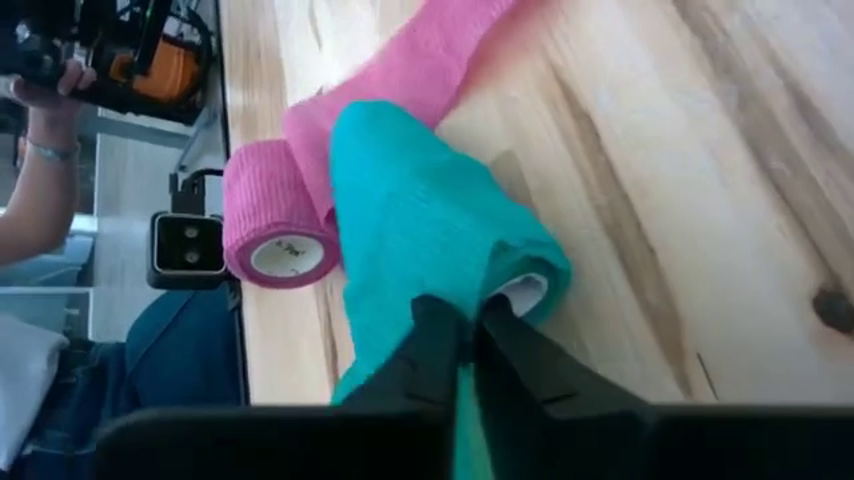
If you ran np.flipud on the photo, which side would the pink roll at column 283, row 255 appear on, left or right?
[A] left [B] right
[A] left
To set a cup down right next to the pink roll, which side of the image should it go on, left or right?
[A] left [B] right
[A] left
